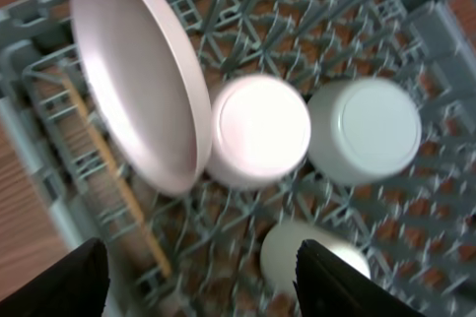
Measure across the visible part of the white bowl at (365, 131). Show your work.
Real size: about 10.8 cm
Edges: (364, 77), (364, 184)
Apparent size = 184 - 77 = 107 px
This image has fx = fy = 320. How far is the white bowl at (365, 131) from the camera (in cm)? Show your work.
Distance = focal length * real size / apparent size = 320 * 10.8 / 107 = 32.3 cm
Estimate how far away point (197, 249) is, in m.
0.357
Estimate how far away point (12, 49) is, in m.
0.303
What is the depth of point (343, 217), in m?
0.378
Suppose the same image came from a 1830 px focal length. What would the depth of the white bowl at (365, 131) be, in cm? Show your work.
Distance = focal length * real size / apparent size = 1830 * 10.8 / 107 = 184.7 cm
